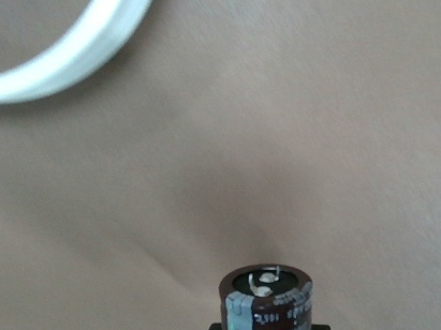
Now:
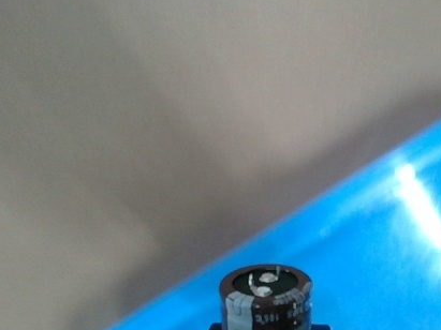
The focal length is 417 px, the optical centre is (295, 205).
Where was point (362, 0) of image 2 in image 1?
out of view
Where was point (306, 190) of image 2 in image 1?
out of view
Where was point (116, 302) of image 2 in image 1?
out of view
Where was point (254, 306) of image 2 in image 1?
moved
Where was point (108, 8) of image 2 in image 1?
out of view
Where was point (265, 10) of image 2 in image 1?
out of view
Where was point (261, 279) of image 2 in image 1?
on the gripper
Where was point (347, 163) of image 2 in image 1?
out of view
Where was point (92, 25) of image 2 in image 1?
out of view
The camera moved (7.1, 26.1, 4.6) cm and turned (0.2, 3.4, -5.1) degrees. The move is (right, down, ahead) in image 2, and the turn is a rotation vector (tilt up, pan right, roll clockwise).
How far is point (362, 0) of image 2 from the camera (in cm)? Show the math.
In image 1: out of view, so can't triangulate
Depth by eye: about 18.4 cm
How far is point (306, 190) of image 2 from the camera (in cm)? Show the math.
In image 1: out of view, so can't triangulate
Depth by eye: about 20.6 cm
